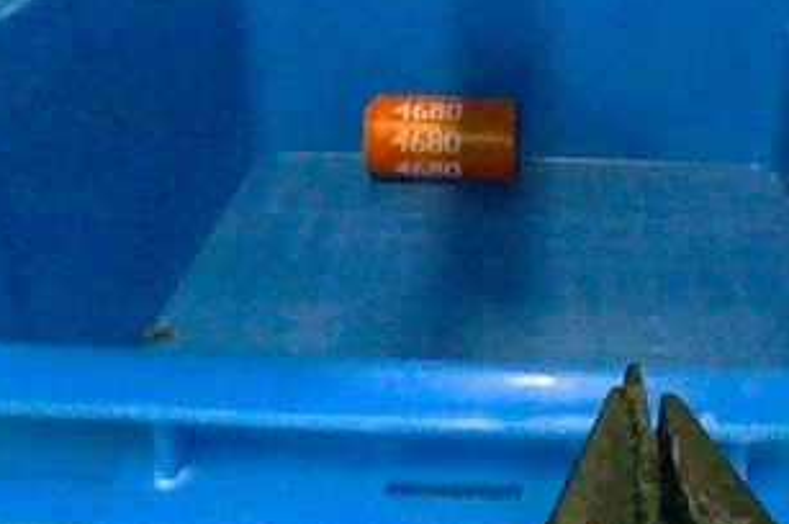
| the orange cap physical width | 4.5 centimetres |
| the orange cap z distance from camera | 54.3 centimetres |
| the orange cap major axis length | 7.9 centimetres |
